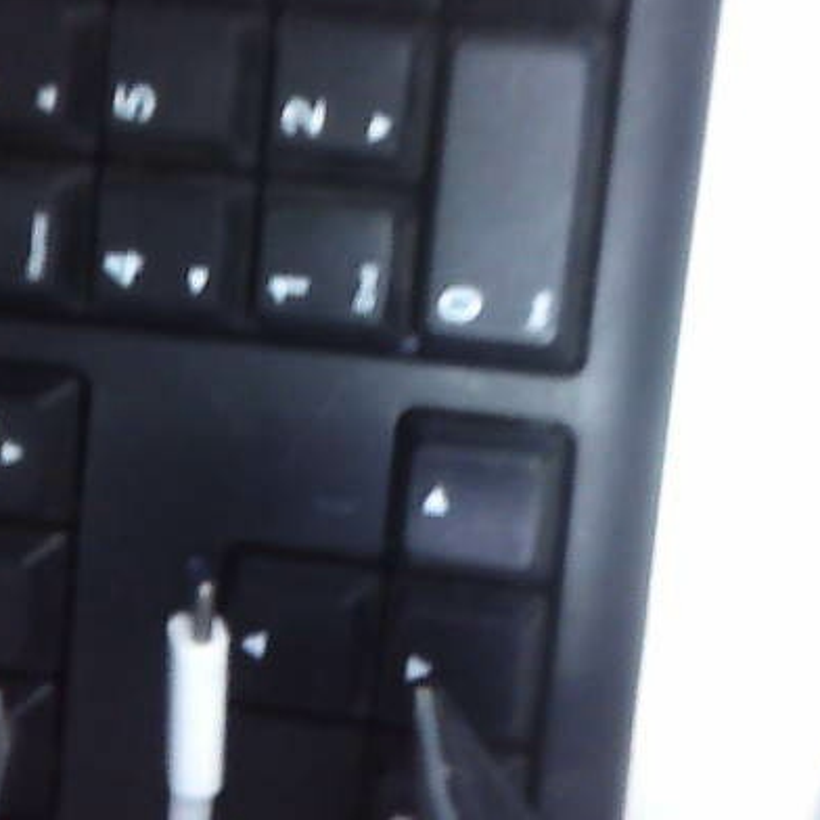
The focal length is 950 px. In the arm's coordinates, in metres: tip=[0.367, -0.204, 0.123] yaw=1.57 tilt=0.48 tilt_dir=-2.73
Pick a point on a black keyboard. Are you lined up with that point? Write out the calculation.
Black keyboard: at (137, 208)
Where the gripper would land: (236, 650)
Error right in the picture ~ -0.012 m
Error up in the picture ~ 0.050 m
Picture right, in the arm's axes = (cos(yaw), sin(yaw)) = (cos(1.57), sin(1.57)) = (0.001, 1.000)
Picture up, in the arm's axes = (-sin(yaw), cos(yaw)) = (-1.000, 0.001)
Move = error right * picture right + error up * picture up = -0.012 * (0.001, 1.000) + 0.050 * (-1.000, 0.001) = (-0.050, -0.012) m
Goal = tip + move = (0.367, -0.204) + (-0.050, -0.012) = (0.317, -0.216) m
Distance to move = sqrt((-0.050)**2 + (-0.012)**2) = 0.051 m
Lined up (within 0.02 m)? 0.051 >= 0.02, so no
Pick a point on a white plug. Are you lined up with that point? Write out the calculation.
White plug: at (197, 632)
Where the gripper would land: (236, 650)
Error right in the picture ~ -0.004 m
Error up in the picture ~ 0.002 m
Picture right, in the arm's axes = (cos(yaw), sin(yaw)) = (cos(1.57), sin(1.57)) = (0.001, 1.000)
Picture up, in the arm's axes = (-sin(yaw), cos(yaw)) = (-1.000, 0.001)
Move = error right * picture right + error up * picture up = -0.004 * (0.001, 1.000) + 0.002 * (-1.000, 0.001) = (-0.002, -0.004) m
Goal = tip + move = (0.367, -0.204) + (-0.002, -0.004) = (0.365, -0.208) m
Distance to move = sqrt((-0.002)**2 + (-0.004)**2) = 0.004 m
Lined up (within 0.02 m)? 0.004 < 0.02, so yes
